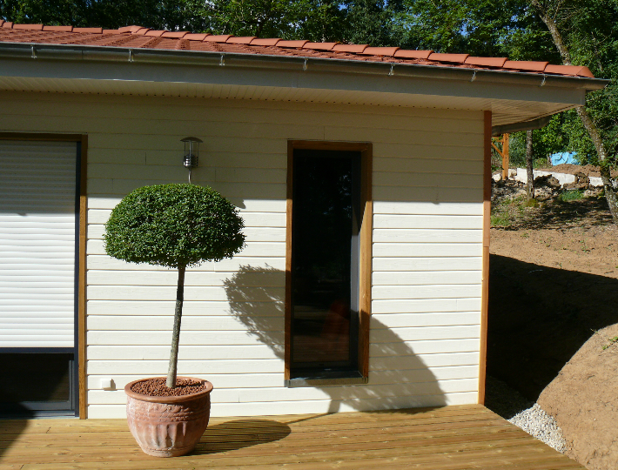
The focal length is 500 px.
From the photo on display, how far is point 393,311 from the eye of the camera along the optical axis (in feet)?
13.5

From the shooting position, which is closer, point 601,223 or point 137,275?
point 137,275

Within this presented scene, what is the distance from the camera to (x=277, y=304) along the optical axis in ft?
12.9

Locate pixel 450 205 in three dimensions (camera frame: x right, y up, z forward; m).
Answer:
(1.18, 0.24, 4.19)

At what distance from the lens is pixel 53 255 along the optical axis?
3805 millimetres

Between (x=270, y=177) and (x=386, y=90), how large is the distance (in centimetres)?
109

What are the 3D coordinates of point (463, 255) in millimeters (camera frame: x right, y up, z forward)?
(1298, -172, 4219)

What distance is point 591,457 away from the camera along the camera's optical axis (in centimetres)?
375

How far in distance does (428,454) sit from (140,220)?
236cm

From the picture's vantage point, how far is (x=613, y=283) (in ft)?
21.1

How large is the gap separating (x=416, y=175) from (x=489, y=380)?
273 centimetres

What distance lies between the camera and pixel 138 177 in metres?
3.79

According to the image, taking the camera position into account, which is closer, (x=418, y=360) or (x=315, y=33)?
(x=418, y=360)

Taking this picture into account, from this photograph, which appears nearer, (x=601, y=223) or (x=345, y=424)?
(x=345, y=424)

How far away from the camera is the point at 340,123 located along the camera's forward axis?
13.2ft

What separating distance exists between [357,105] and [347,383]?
2230mm

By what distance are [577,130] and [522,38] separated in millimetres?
2606

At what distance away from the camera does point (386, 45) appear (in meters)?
16.7

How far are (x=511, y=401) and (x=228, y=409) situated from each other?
2.82 meters

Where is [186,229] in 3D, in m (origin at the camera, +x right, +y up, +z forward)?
(-0.71, 0.03, 2.91)

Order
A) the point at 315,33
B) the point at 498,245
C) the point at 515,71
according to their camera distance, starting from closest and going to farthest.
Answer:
1. the point at 515,71
2. the point at 498,245
3. the point at 315,33

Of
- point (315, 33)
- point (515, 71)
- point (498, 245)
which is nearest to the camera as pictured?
point (515, 71)

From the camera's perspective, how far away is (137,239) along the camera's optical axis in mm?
2902
